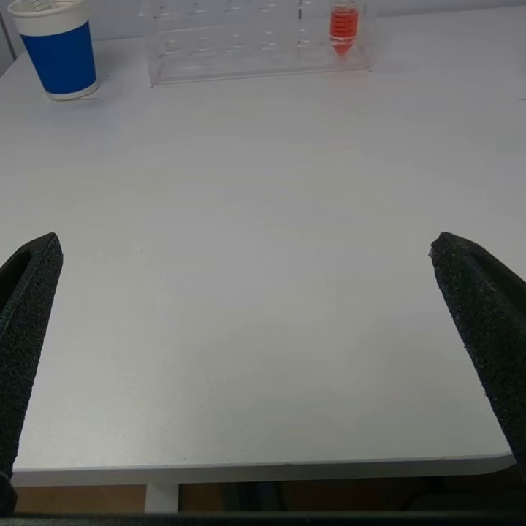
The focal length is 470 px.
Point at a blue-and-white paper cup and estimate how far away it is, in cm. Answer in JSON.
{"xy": [51, 28], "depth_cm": 46.4}
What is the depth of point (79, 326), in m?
0.278
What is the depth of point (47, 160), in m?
0.428
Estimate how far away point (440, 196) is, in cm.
33.8
